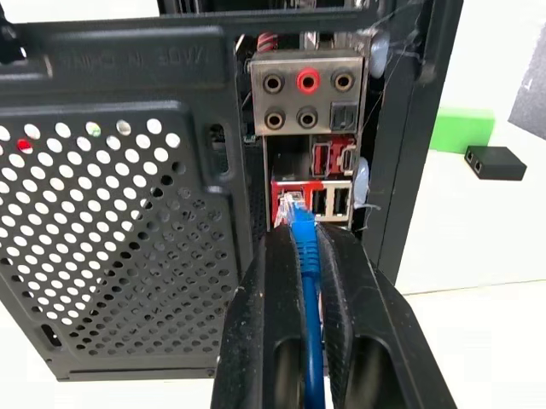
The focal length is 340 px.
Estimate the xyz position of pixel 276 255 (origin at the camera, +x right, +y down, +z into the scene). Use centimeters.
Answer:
(0.2, 1.1, 7.6)

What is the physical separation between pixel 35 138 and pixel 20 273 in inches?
2.92

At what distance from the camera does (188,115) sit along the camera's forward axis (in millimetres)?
116

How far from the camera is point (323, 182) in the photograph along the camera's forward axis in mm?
135

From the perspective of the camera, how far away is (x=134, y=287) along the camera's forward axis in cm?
16.2

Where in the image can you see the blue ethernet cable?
[306, 282]

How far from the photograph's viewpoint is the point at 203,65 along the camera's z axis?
107 mm

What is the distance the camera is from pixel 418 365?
0.06 meters

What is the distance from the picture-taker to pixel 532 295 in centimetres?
25.5

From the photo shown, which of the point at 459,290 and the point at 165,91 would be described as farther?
the point at 459,290

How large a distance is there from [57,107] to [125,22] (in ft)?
0.13

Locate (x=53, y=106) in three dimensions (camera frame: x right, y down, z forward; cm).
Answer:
(-7.4, -3.4, 11.4)

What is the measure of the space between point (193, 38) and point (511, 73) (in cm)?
62.3

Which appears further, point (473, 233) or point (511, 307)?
point (473, 233)

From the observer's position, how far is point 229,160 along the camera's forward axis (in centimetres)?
12.8

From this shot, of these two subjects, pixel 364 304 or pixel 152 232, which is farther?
pixel 152 232

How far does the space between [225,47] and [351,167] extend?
0.209ft

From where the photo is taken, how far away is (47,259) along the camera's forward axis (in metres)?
0.15
